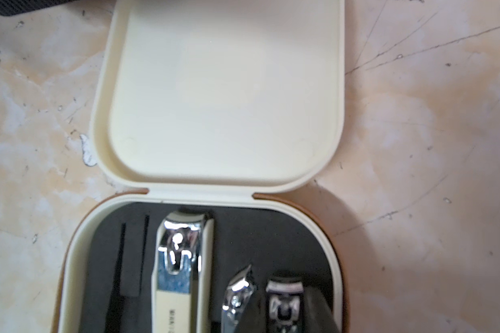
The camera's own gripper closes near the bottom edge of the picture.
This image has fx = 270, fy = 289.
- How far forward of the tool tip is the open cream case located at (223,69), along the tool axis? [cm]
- 6.7 cm.
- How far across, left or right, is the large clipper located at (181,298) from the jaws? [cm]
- Left: 3.8 cm.
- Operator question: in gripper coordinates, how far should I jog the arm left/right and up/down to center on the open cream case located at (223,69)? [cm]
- Left: 2.7 cm, up: 6.7 cm.
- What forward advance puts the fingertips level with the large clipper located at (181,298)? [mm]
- 9 mm.
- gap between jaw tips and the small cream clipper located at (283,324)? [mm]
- 7 mm.
